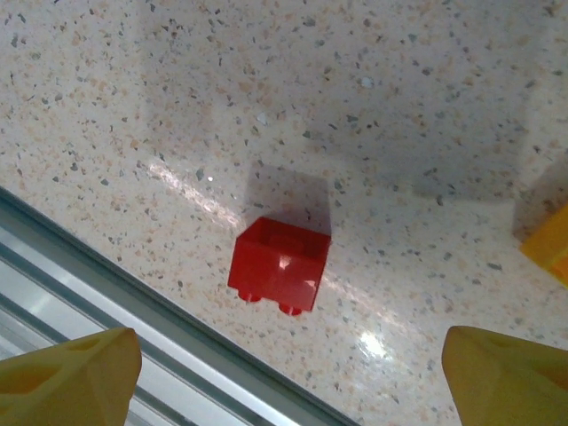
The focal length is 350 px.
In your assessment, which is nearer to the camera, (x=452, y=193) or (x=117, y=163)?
(x=452, y=193)

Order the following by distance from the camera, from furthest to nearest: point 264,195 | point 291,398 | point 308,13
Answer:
point 291,398 → point 264,195 → point 308,13

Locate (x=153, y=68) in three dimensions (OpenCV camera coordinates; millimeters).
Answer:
(-53, -60, 140)

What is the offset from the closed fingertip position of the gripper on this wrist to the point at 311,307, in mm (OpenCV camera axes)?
(7, -4, 26)

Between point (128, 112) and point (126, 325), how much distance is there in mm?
105

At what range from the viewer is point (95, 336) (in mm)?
84

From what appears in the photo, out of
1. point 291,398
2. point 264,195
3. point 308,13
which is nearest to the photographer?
point 308,13

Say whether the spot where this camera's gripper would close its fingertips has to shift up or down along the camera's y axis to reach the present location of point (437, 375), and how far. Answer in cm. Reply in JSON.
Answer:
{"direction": "down", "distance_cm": 3.4}

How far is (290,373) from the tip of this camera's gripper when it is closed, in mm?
80

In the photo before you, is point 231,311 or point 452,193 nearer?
point 452,193

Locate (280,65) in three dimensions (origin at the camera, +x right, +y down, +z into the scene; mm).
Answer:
(-2, -57, 130)

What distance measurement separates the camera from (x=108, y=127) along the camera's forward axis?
0.494 feet

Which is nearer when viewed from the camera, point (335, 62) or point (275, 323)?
point (335, 62)

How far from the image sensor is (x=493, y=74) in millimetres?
117

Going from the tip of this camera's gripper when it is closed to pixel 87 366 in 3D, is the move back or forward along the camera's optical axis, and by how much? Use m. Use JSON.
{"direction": "back", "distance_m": 0.022}

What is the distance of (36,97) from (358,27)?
0.464ft

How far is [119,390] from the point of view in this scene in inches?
3.29

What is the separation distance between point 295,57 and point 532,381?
0.388ft

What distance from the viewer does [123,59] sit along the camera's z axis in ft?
0.47

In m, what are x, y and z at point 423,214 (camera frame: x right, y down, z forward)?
(0.053, -0.001, 0.133)

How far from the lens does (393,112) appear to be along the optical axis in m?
0.13

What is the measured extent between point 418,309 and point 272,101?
0.337ft

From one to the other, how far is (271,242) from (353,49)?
75 millimetres

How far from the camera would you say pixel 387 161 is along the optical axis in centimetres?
13.1

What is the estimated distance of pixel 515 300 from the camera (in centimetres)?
13.4

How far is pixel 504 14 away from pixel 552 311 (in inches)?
4.28

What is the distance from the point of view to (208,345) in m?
0.17
